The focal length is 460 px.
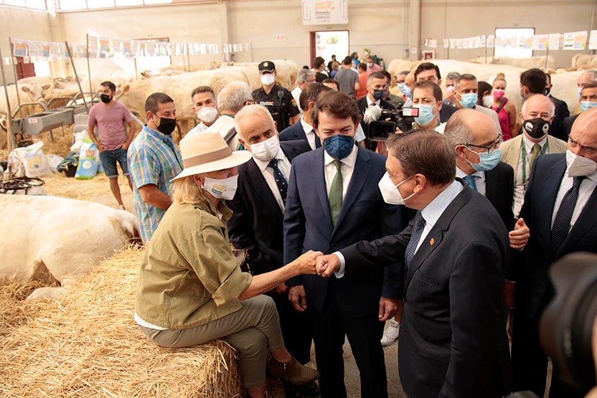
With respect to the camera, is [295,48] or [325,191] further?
[295,48]

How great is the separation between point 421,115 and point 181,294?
8.01 feet

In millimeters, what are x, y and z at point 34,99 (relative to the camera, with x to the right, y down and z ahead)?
(-7526, -2840, 13141)

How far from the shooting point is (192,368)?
2.25 metres

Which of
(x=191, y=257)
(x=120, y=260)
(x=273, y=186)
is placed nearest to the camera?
(x=191, y=257)

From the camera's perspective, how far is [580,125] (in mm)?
2334

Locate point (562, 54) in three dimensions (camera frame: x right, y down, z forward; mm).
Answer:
(12655, -6938, 21890)

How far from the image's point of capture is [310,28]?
23513 millimetres

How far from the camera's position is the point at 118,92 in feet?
36.5

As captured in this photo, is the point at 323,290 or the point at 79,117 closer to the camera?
the point at 323,290

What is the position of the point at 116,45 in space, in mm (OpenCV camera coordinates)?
(-4352, -3675, 11028)

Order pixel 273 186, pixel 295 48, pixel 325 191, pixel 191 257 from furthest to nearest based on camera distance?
pixel 295 48 → pixel 273 186 → pixel 325 191 → pixel 191 257

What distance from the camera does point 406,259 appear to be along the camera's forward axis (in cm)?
212

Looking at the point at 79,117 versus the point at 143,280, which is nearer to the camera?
the point at 143,280

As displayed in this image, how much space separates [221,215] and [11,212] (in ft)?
7.97

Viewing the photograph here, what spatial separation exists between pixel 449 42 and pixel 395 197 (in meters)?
18.1

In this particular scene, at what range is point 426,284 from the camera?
1.88m

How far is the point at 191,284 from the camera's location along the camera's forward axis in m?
2.27

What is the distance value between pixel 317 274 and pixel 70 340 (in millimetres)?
1441

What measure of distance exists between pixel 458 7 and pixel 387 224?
23108 mm

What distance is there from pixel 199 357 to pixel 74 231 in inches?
79.4

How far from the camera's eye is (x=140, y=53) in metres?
12.8

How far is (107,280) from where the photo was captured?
327 centimetres
